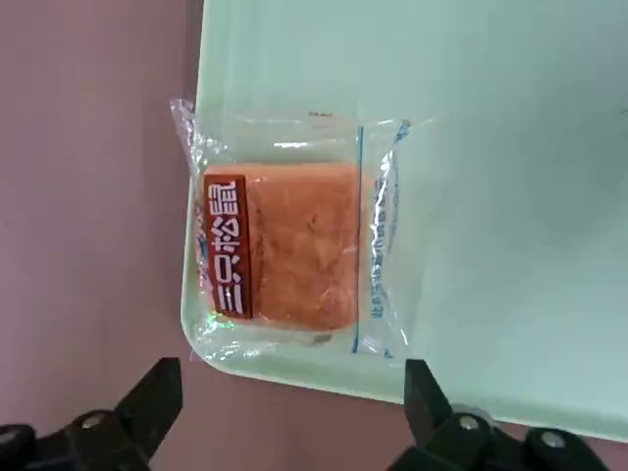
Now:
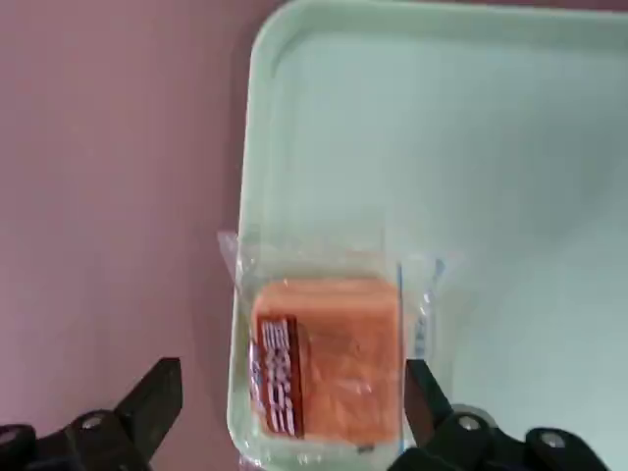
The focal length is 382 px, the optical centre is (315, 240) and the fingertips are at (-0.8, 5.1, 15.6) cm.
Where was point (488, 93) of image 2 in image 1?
out of view
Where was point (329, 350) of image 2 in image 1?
[281, 223]
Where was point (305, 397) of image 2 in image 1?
[255, 275]
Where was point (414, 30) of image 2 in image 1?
out of view
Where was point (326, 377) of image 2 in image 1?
[278, 253]
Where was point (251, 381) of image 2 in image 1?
[199, 256]
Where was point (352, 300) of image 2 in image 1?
[309, 166]
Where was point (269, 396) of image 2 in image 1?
[216, 270]
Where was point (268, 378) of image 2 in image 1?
[215, 248]
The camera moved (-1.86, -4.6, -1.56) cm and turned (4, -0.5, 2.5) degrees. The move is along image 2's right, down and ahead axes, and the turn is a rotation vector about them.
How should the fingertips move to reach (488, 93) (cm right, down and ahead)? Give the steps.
Match in image 1: out of view, so can't triangulate
Depth by eye ≈ 19.5 cm
Right of the camera = (x - centre x) · depth / focal length = (488 - 315) · 19.5 / 382 = 8.8 cm
Down from the camera = (y - centre y) · depth / focal length = (93 - 240) · 19.5 / 382 = -7.5 cm
Offset = (right, down, depth) - fingertips = (8.8, -7.5, 19.5) - (-0.8, 5.1, 15.6) = (9.6, -12.6, 3.9) cm
Between the fingers? no
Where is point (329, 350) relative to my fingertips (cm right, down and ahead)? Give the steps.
Match in image 1: (281, 223)
Lens distortion: small
With the camera's turn undone = (281, 223) rotated by (-4, 0.5, -2.5) degrees = (284, 251)
Parallax in y = 251 - 350 = -99 px
Pixels from centre = 251 - 240 = 11 px
Depth = (focal length · move down - pixels from centre · move ahead) / parallax = (382 · (-4.6) - 11 · (-1.56)) / (-99) = (-1757.2 - (-17.16)) / (-99) = -1740.04 / (-99) = 17.6 cm
Right of the camera = (x - centre x) · depth / focal length = (329 - 315) · 17.6 / 382 = 0.6 cm
Down from the camera = (y - centre y) · depth / focal length = (350 - 240) · 17.6 / 382 = 5.1 cm
Offset = (right, down, depth) - fingertips = (0.6, 5.1, 17.6) - (-0.8, 5.1, 15.6) = (1.4, 0.0, 2.0) cm
Between the fingers? no
